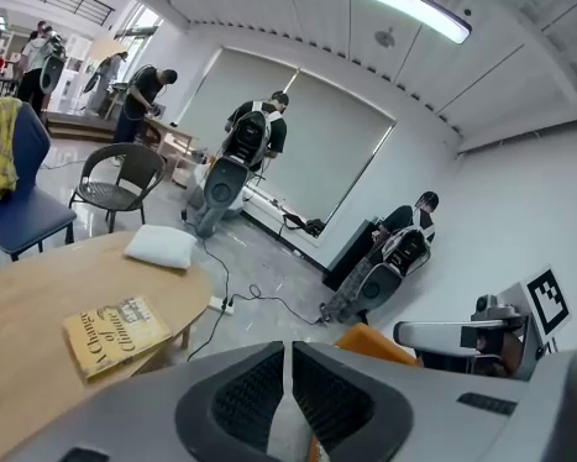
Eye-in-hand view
What's the depth of the surface at (x=323, y=180) in this frame?
About 279 centimeters.
Compare the depth of the surface at (x=209, y=87) and the surface at (x=267, y=335); which is closer to the camera?
The surface at (x=267, y=335).
Of the two, the surface at (x=225, y=378) and the surface at (x=216, y=129), which is closest to the camera?
The surface at (x=225, y=378).
depth of the surface at (x=313, y=245)
About 279 centimeters.
depth of the surface at (x=179, y=159)
About 267 centimeters.
what's the real distance the surface at (x=323, y=180) to the surface at (x=216, y=129)
About 208 centimeters.
